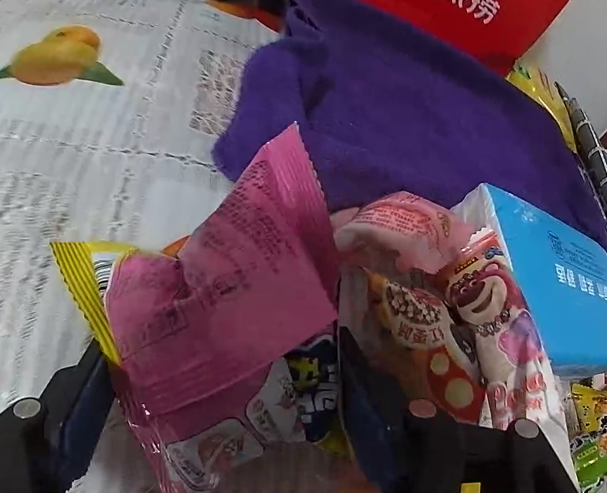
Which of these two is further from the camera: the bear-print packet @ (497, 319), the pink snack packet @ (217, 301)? bear-print packet
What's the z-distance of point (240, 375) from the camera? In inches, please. 3.3
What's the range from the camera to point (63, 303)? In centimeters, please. 12.1
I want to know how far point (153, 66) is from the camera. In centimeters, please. 19.7
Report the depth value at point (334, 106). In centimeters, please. 23.6
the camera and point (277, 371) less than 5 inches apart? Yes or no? Yes.
